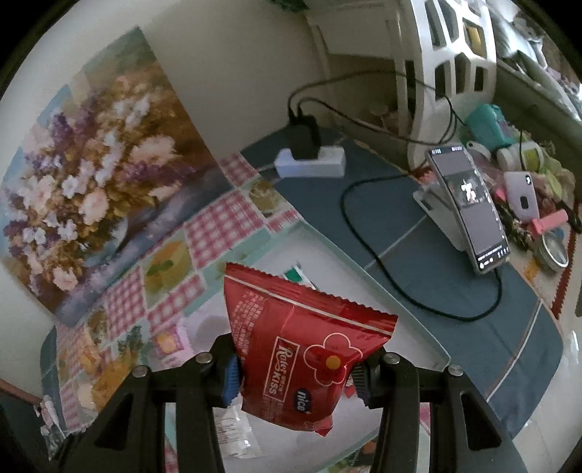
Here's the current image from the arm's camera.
> Not the pixel distance, the real one: how far is the red packet at [302, 349] from the phone at [469, 207]?
(A) 0.166 meters
(B) 0.256 meters
(B)
> Give the depth of the red packet at [302, 349] relative to the camera.
(A) 0.018 meters
(B) 0.047 meters
(C) 0.077 meters
(D) 0.029 meters
(C)
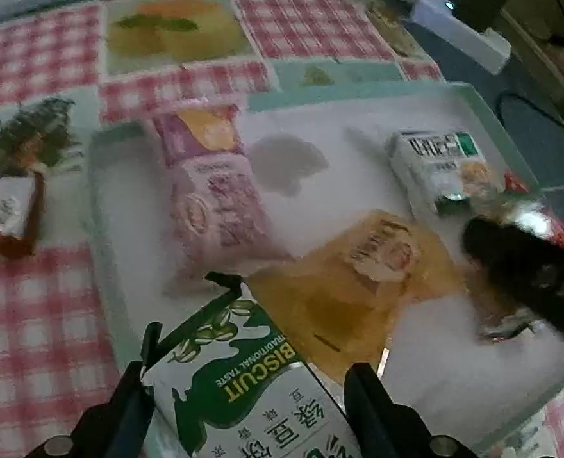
> Not the pixel distance, the real one: how far is the yellow packet at [350, 290] from the pink packet at [212, 209]?
(A) 0.116 meters
(B) 0.072 meters
(C) 0.185 meters
(D) 0.045 meters
(B)
> Give the depth of the white tray at [120, 278] relative to the camera.
(A) 0.126 meters
(B) 0.192 meters
(B)
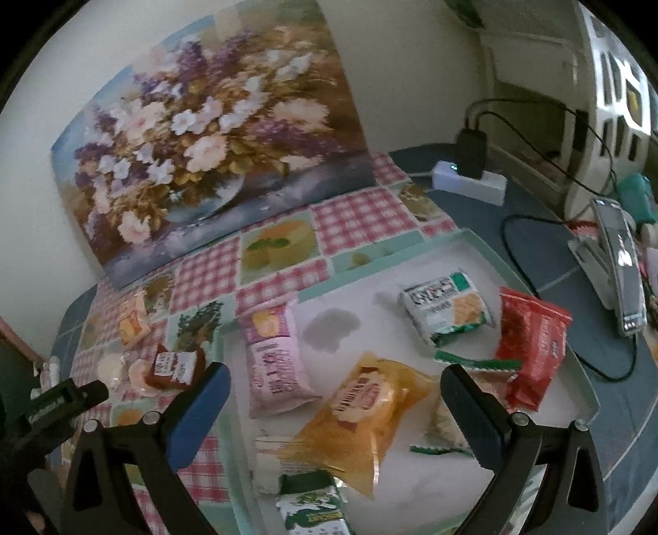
> Not the pixel distance, the real one: how far is the surface at [544, 247] from the tray at [413, 251]?
(A) 0.119 meters
(B) 0.189 meters
(B)
> Give the depth of the tray at [413, 251] relative to the camera.
(A) 0.147 meters
(B) 0.415 meters
(C) 0.248 meters
(C)
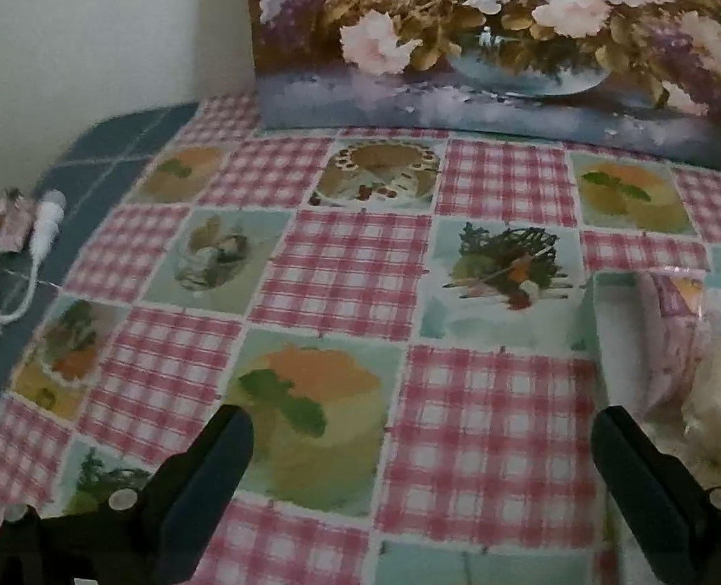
> Not the pixel distance, the real one: how far is the checked tablecloth at [483, 418] from the bench at [94, 138]?
(A) 1.515 meters
(B) 2.998 meters
(C) 0.765 meters
(C)
> Give the depth of the pink packet at [664, 340] relative to the camera.
(A) 0.210 meters
(B) 0.382 meters
(A)
